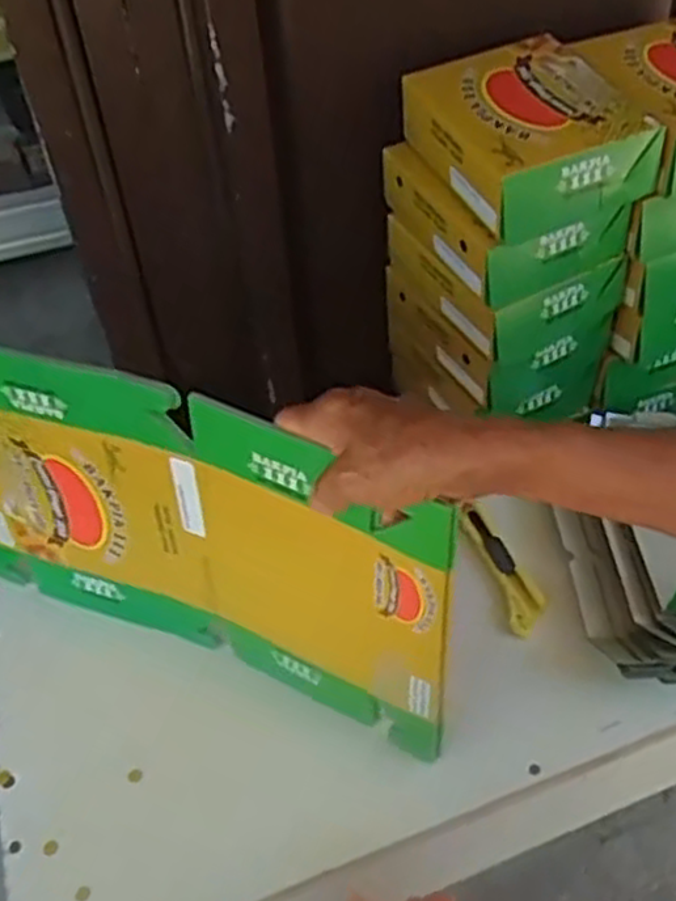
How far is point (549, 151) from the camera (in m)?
0.638
